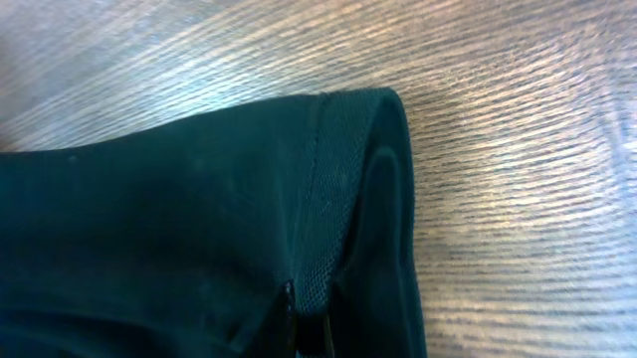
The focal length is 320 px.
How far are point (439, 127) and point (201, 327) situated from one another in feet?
0.390

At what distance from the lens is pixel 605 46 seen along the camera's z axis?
0.079m

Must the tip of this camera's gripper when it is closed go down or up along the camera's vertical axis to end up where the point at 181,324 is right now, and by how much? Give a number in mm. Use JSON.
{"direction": "down", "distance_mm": 27}

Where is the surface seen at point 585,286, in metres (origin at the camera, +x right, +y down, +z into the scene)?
(0.070, 0.028, 0.083)

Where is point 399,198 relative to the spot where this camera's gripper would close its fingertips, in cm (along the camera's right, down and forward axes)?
(2.5, -2.9, 0.0)

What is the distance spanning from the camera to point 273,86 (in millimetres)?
114

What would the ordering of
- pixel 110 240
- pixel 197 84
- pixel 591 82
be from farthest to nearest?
1. pixel 110 240
2. pixel 197 84
3. pixel 591 82

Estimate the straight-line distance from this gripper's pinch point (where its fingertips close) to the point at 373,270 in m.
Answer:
0.019

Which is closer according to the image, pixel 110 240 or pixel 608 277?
pixel 608 277

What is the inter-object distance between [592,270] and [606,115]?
0.130 feet

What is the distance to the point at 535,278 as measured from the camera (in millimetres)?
87

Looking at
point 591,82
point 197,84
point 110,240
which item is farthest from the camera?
point 110,240

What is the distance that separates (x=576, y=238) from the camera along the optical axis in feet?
0.273

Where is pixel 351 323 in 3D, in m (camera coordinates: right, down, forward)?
(0.007, 0.030, 0.066)

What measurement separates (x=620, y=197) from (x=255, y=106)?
10.8 cm

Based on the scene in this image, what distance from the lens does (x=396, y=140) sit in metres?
0.095

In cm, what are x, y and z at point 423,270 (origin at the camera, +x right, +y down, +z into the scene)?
(3.3, 2.8, 9.8)

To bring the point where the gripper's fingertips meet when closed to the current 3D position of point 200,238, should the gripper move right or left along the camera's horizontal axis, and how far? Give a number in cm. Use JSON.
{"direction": "left", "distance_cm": 4.6}

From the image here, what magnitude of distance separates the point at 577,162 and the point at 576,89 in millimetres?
19

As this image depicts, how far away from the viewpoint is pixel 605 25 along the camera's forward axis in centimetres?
7.9

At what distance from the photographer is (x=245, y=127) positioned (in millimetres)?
117

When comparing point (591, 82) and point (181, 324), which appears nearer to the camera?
point (591, 82)

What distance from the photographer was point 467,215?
9.3 cm

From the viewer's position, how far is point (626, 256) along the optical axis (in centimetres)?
8.0

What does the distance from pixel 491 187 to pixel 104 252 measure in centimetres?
16.2

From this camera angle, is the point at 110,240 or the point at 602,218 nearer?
the point at 602,218

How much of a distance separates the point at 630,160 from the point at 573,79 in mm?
24
